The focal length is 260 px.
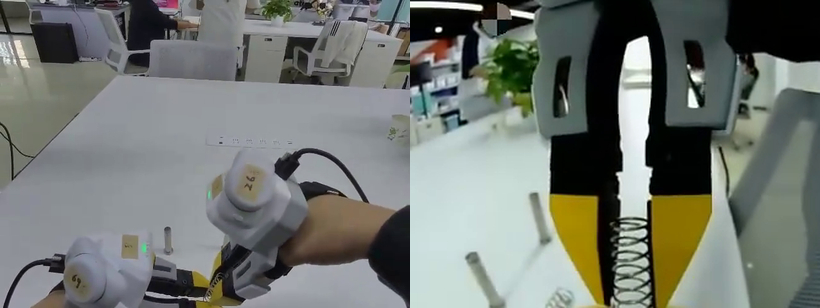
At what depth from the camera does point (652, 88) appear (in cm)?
9.4

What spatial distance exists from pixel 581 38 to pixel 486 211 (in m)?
0.327

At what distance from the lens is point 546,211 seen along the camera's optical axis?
33.3 cm

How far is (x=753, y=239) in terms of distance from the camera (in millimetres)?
252

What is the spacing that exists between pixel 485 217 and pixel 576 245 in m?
0.296

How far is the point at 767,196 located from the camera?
10.04 inches

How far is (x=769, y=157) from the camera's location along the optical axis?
269 millimetres

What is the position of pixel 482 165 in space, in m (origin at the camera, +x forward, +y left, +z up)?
(0.565, 0.316, -0.019)

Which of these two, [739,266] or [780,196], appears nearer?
[739,266]

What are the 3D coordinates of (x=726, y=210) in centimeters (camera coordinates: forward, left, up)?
(29.3, -13.6, -6.8)

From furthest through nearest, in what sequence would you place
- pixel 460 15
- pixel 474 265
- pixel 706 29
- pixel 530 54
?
pixel 460 15
pixel 530 54
pixel 474 265
pixel 706 29

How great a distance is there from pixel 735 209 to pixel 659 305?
0.265 meters

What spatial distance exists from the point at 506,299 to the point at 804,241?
0.269 meters

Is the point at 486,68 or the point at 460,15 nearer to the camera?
the point at 486,68

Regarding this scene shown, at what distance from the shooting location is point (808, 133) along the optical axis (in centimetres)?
21.1

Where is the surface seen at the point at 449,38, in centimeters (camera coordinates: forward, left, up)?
(419.5, 343.4, 244.9)

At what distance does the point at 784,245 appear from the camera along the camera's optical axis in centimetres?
19.7

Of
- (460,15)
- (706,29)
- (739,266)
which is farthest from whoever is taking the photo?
(460,15)

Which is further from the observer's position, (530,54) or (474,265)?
(530,54)

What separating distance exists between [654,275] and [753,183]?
259 mm

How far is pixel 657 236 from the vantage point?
8.3 centimetres

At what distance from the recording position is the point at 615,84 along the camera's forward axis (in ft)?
0.370
